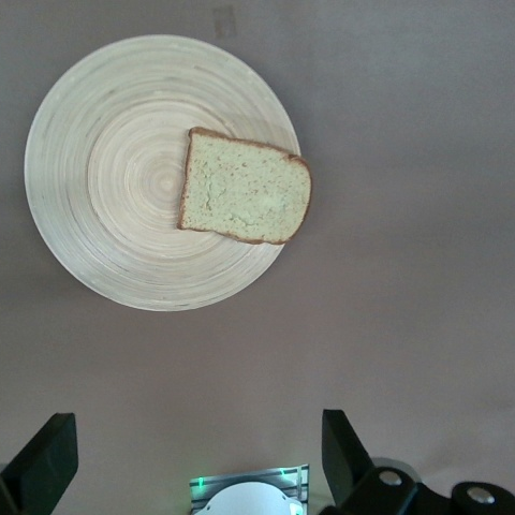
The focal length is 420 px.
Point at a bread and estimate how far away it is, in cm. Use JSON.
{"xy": [247, 188], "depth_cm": 46.2}
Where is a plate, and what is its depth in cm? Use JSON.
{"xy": [108, 134], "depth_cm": 45.8}
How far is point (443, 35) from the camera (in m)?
0.467
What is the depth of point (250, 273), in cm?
50.8
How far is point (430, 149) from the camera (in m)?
0.511
